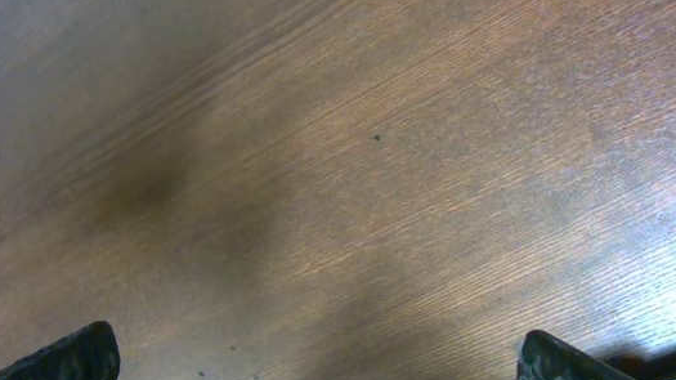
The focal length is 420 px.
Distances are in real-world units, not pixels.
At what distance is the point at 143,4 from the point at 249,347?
33.9 cm

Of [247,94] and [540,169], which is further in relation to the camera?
[247,94]

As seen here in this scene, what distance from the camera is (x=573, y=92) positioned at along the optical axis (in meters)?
0.284

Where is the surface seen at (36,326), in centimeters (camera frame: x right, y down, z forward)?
(-30.0, 13.6, 39.9)

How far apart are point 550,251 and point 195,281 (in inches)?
10.81

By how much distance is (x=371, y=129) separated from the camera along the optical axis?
0.321 metres

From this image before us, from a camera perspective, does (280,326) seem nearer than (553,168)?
No

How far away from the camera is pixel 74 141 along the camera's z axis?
41.1 cm

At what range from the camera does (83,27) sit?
424mm

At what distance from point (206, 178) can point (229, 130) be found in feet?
0.151

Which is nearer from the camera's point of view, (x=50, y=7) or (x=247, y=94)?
(x=247, y=94)

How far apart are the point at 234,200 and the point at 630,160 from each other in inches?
11.19

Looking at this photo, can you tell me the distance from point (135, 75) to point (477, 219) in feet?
1.102

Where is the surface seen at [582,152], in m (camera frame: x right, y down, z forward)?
(0.160, -0.024, 0.278)

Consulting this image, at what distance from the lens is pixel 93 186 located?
0.396 meters

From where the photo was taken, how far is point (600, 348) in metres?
0.264

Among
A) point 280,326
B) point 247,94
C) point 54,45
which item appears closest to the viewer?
point 280,326

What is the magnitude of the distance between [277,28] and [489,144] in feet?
0.652

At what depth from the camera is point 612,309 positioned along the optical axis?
264 mm

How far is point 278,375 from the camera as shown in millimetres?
322

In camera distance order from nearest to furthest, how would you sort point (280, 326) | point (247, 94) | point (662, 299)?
point (662, 299)
point (280, 326)
point (247, 94)

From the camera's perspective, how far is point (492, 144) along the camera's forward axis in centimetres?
29.5

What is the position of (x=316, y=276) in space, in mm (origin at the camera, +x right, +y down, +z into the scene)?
(-17, 66, 321)
